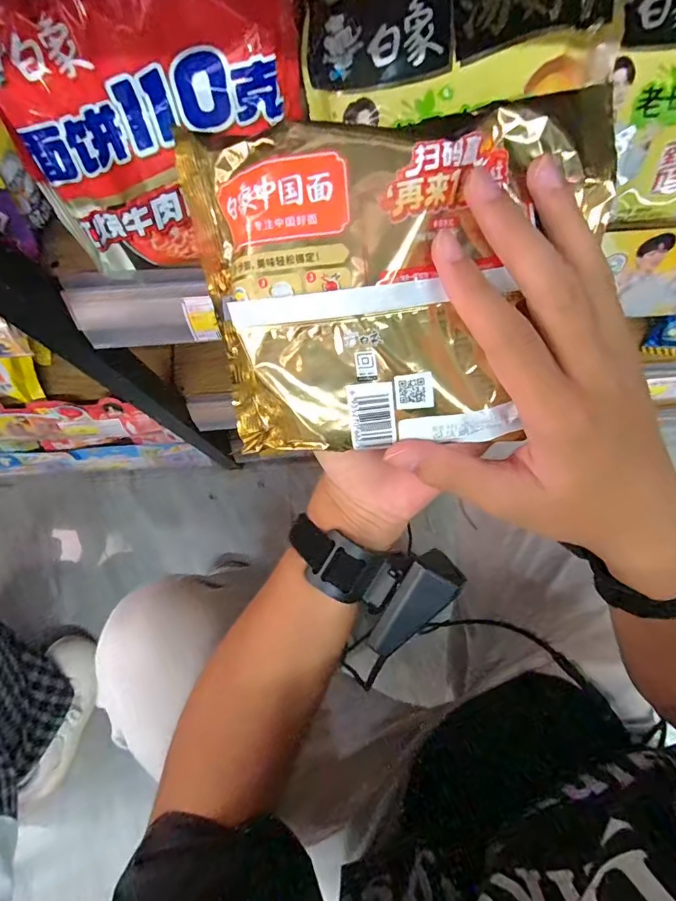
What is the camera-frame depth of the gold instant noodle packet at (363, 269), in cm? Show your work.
Opposite edges: (181, 189), (615, 189)
Physical size parallel to the image plane ≈ 18.7 cm
Apparent size = 615 − 181 = 434 px
Focal length ≈ 450 px
Distance from the camera = focal length × physical size ÷ apparent size = 450 × 18.7 ÷ 434 = 19.4 cm
